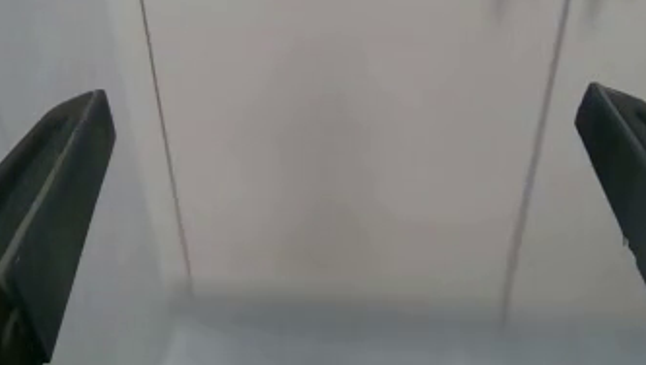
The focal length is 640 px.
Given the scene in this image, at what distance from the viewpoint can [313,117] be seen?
2.136ft

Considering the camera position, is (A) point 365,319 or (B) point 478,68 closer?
(B) point 478,68

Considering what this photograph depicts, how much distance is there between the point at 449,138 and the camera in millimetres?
656

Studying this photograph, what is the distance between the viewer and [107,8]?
1.949 feet

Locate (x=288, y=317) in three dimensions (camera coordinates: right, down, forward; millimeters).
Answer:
(-51, 188, 904)

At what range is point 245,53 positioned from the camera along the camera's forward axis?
24.04 inches

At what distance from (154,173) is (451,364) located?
46.2cm

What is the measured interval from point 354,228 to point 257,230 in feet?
0.374

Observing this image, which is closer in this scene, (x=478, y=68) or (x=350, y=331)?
(x=478, y=68)

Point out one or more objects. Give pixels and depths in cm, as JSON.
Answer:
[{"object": "cabinet doors", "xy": [344, 70], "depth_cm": 61.5}]

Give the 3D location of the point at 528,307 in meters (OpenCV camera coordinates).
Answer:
(0.253, 0.154, 0.803)

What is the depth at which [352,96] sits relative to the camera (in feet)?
2.074

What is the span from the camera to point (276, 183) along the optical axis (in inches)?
27.81

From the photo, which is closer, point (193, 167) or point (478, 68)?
point (478, 68)

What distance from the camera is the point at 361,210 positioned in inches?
28.47

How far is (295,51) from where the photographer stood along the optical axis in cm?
60.6

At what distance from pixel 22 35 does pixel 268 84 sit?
236 mm

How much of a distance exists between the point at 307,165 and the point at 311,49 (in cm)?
13.8
